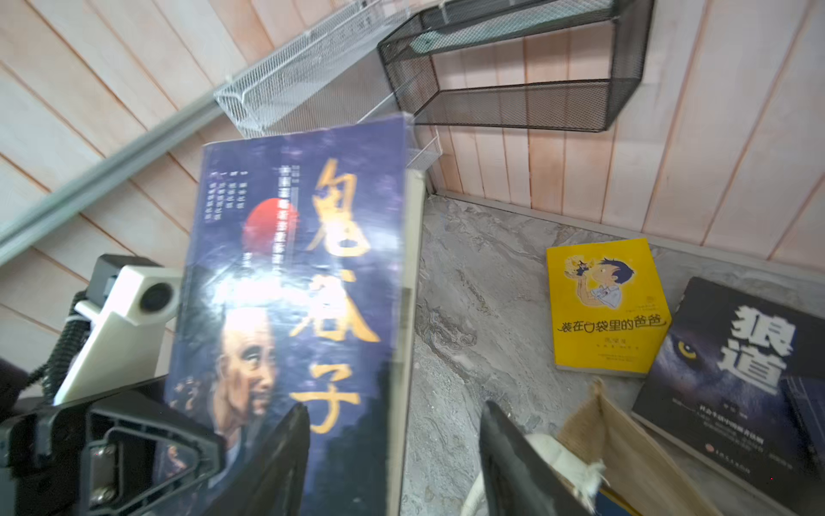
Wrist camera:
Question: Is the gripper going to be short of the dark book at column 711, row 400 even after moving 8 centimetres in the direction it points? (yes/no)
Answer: Yes.

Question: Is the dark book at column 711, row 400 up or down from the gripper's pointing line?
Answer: Down.

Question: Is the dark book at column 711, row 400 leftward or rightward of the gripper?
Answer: Right.

